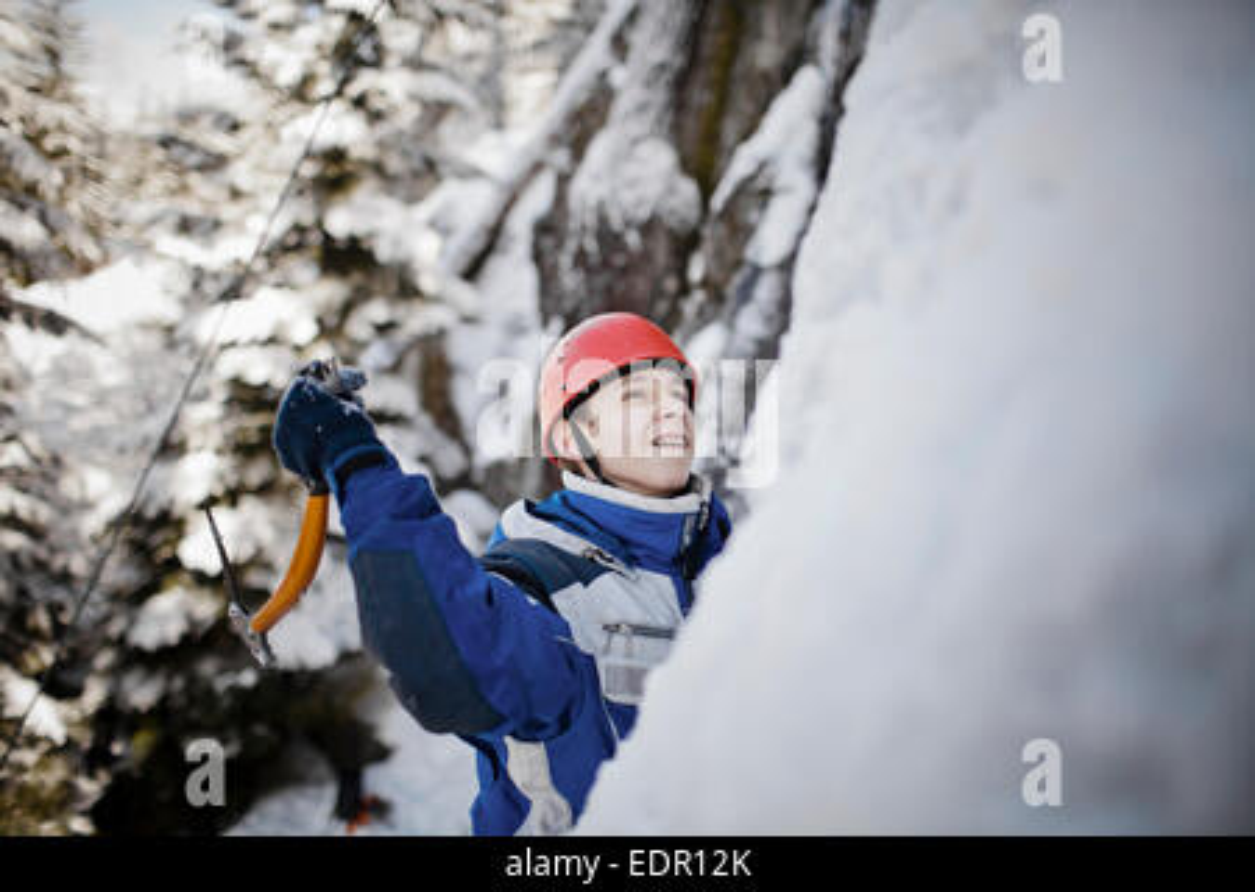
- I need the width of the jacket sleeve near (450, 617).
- 178 millimetres
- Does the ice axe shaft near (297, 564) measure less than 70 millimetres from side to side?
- Yep
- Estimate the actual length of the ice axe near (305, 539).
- 463 millimetres
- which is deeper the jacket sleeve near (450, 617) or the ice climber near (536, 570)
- The ice climber
